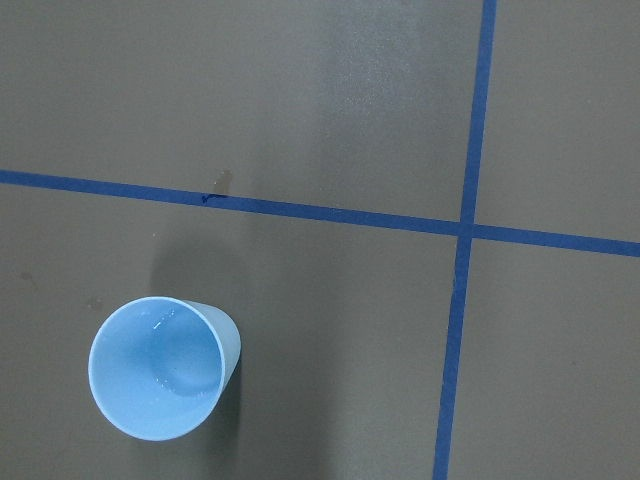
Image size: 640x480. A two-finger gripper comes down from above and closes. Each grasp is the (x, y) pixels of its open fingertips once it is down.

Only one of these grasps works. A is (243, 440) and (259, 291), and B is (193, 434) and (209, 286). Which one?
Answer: B

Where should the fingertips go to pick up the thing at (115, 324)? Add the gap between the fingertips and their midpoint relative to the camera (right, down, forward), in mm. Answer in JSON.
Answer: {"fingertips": [[174, 288], [228, 402]], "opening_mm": 90, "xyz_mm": [-85, 76, 329]}

